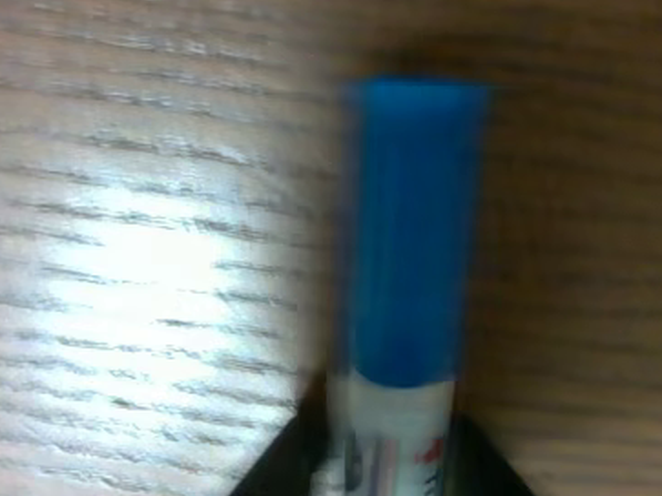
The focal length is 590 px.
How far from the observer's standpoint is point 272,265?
8.8 centimetres

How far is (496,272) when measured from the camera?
0.085m

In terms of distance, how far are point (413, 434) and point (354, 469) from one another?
0.011 m

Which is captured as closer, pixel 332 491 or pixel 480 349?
pixel 332 491

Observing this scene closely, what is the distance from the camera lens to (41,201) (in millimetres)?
89

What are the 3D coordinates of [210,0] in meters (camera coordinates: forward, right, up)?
(0.076, -0.015, 0.032)

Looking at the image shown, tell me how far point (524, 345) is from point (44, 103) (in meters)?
0.077

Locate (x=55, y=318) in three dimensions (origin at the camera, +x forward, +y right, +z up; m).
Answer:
(0.095, -0.042, -0.011)

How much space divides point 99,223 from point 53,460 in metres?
0.046

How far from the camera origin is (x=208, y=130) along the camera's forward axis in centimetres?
8.2

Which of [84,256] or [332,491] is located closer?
[332,491]

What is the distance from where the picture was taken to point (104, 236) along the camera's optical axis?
0.294 feet

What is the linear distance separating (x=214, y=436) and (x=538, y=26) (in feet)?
0.262

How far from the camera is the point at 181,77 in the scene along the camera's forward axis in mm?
81

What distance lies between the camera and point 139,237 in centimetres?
8.9

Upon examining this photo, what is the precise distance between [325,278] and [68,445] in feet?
0.179

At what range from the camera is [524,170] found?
7.9 cm

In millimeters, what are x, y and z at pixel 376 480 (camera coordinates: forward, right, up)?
(86, 7, -34)

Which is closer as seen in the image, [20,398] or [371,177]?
[371,177]

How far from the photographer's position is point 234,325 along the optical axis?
3.65 inches
